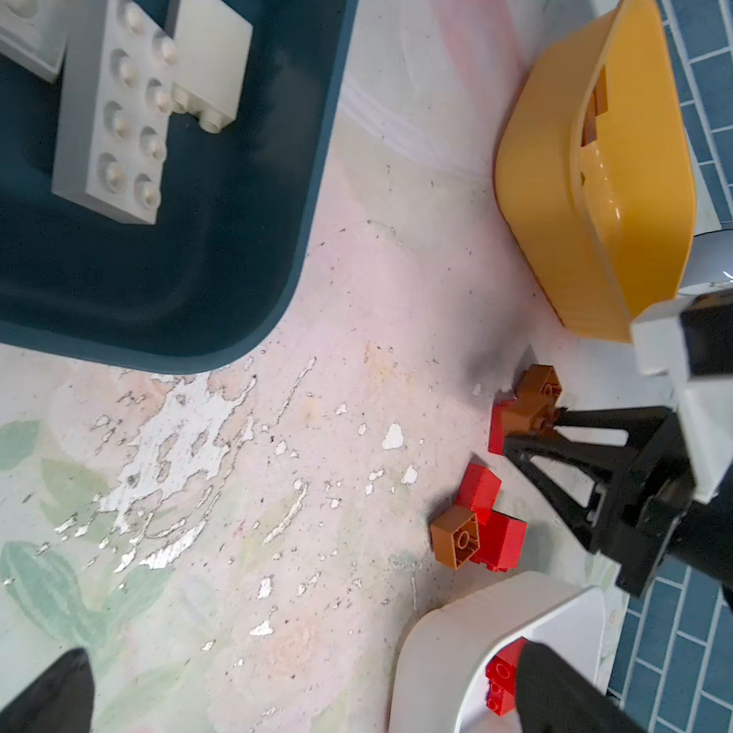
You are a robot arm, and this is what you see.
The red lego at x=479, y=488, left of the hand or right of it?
right
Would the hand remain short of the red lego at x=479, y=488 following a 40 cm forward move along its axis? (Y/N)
N
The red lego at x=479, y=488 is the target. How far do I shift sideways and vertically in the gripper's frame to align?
13.8 cm right, 13.7 cm down
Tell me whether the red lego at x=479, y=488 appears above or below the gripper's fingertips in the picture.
above
